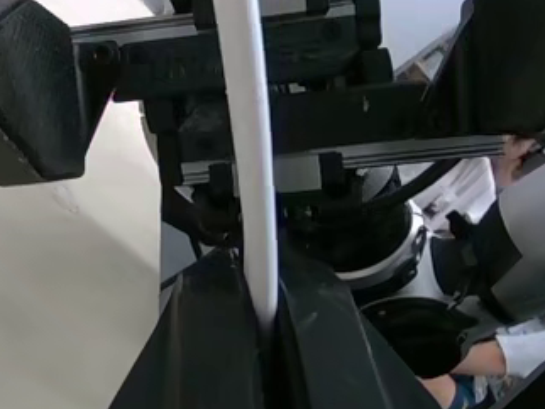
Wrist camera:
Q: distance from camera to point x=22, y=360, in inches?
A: The depth is 9 inches.
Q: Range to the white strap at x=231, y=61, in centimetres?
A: Somewhere near 7 centimetres.
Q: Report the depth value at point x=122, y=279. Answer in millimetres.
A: Depth: 323 millimetres.
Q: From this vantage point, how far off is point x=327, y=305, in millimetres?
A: Around 73 millimetres.
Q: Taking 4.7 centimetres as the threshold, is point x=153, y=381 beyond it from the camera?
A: Yes.
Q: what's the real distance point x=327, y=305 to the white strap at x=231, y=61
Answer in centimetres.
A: Best guess: 3 centimetres.
